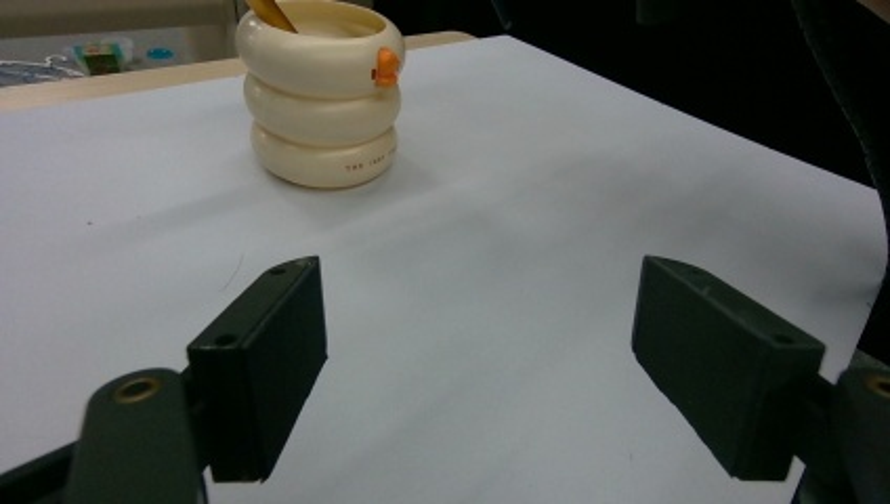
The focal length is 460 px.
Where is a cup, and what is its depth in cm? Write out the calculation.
Pixel: (318, 95)
Endpoints: (244, 94), (399, 94)
Size in pixels = 399 - 244 = 155 px
Physical size ≈ 9.7 cm
Distance from the camera = focal length * physical size / size in pixels = 460 * 9.7 / 155 = 28.8 cm
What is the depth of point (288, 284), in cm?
8.3
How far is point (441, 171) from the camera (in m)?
0.357
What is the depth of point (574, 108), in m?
0.492
